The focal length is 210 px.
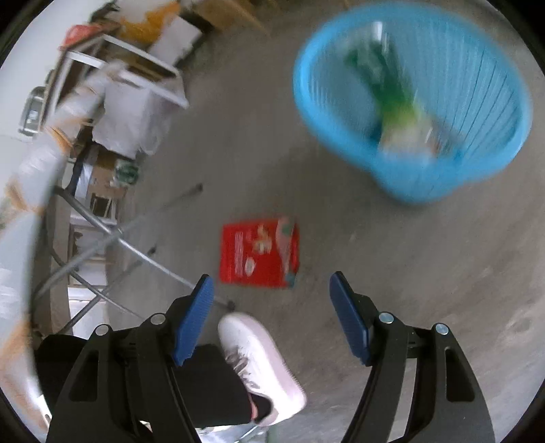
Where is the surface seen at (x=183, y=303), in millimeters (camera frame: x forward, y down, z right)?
(83, 34, -38)

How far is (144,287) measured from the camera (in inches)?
30.90

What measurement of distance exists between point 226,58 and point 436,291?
1108 mm

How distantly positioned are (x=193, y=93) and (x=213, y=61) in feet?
0.714

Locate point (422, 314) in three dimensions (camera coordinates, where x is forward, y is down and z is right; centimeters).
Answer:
(23.0, 13.1, 22.6)

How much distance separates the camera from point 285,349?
357 mm

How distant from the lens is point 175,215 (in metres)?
0.690

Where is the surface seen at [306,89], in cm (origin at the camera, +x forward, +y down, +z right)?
(16.0, -12.4, 3.3)

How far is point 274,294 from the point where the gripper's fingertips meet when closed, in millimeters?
285

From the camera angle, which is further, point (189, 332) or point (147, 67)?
point (147, 67)

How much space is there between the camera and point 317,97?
167 millimetres

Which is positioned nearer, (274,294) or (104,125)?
(274,294)

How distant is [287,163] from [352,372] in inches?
16.71

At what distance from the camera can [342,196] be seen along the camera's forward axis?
1.129ft

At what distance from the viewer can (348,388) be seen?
0.873 feet

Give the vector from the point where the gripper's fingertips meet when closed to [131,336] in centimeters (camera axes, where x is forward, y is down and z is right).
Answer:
(-6.7, 0.8, -5.7)

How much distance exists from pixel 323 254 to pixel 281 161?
0.219 metres

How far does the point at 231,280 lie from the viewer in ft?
1.557

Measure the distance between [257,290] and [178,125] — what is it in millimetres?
853

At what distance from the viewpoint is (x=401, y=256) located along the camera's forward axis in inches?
10.59

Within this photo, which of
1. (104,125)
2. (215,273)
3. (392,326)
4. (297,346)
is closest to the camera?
(392,326)

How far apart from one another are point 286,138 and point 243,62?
1.641 ft

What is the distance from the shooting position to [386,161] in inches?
4.55

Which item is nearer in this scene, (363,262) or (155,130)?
(363,262)

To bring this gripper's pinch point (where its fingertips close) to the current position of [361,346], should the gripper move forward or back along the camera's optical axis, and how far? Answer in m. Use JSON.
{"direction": "back", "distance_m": 0.065}

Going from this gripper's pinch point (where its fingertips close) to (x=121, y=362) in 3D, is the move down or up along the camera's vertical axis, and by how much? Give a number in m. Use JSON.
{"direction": "down", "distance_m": 0.018}

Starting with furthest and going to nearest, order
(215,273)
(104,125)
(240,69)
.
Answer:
(104,125) > (240,69) > (215,273)
